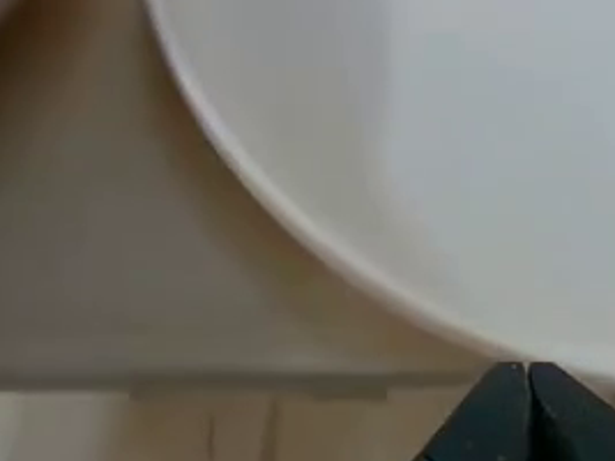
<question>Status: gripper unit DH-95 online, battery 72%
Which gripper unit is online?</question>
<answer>DH-95</answer>
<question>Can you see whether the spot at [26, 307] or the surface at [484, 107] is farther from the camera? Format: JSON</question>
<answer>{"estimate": "surface at [484, 107]"}</answer>
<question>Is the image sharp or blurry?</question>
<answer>The image is blurry, with soft edges throughout.</answer>
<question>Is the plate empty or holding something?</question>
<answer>The part of the plate in view is empty.</answer>
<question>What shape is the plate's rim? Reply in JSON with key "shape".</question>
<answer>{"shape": "curved"}</answer>
